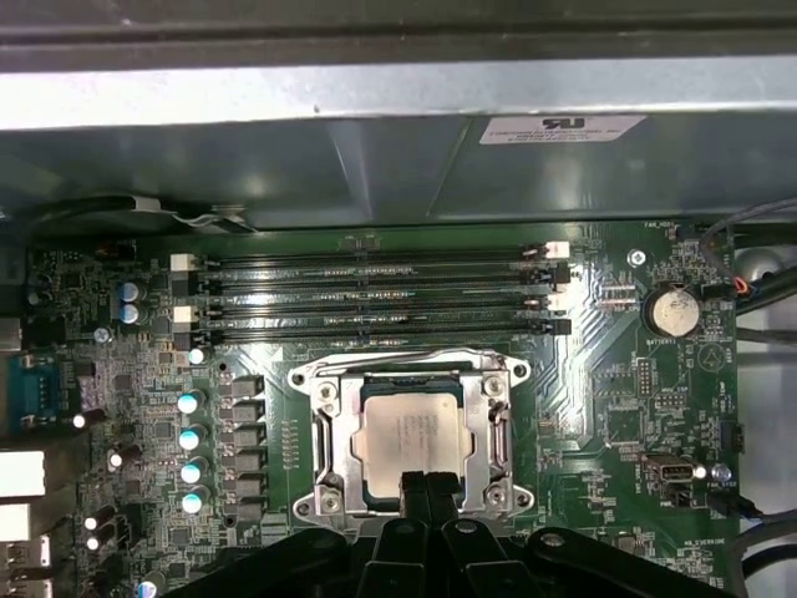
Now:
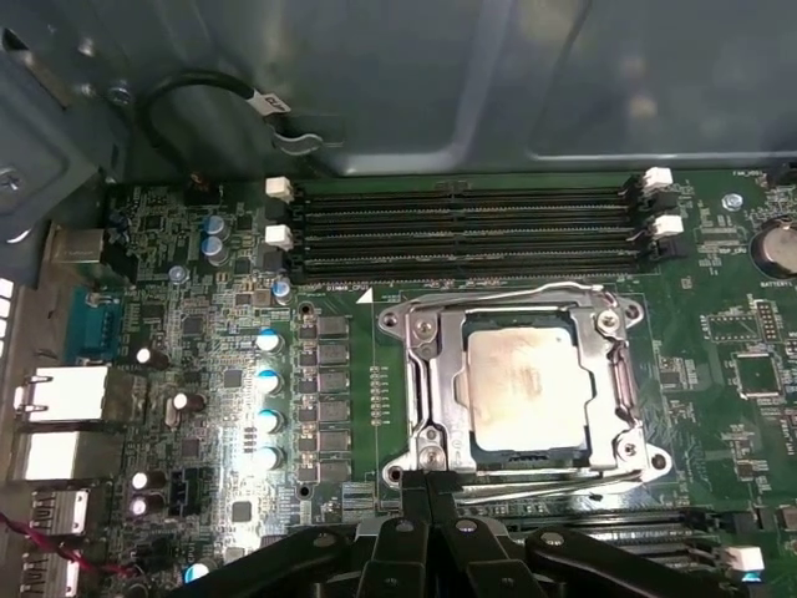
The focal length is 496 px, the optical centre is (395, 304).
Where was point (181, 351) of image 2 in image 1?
[115, 406]
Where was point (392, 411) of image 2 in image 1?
[301, 458]
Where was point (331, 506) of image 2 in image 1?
[252, 532]
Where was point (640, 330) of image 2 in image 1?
[526, 387]
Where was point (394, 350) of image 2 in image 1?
[302, 405]
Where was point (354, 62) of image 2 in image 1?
[228, 185]
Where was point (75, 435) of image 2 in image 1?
[26, 506]
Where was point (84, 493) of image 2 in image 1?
[46, 538]
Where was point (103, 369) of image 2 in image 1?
[41, 450]
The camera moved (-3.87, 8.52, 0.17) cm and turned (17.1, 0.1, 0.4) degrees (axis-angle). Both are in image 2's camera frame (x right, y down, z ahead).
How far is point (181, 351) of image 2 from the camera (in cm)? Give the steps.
Match in image 1: (115, 406)
Lens distortion: small
Corrected for the turn = (115, 406) rotated by (-17.1, -0.1, -0.4) degrees = (82, 578)
Disparity in y = 578 - 351 = 227 px
Pixels from centre = 578 - 304 = 274 px
Depth = (focal length * move down - pixels from centre * move ahead) / disparity = (496 * 8.52 - 274 * 0.17) / 227 = (4225.92 - 46.58) / 227 = 4179.34 / 227 = 18.4 cm
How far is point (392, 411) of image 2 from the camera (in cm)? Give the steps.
Match in image 1: (301, 458)
Lens distortion: small
Corrected for the turn = (301, 458) rotated by (-17.1, -0.1, -0.4) degrees = (287, 644)
Disparity in y = 644 - 411 = 233 px
Pixels from centre = 644 - 304 = 340 px
Depth = (focal length * move down - pixels from centre * move ahead) / disparity = (496 * 8.52 - 340 * 0.17) / 233 = (4225.92 - 57.8) / 233 = 4168.12 / 233 = 17.9 cm
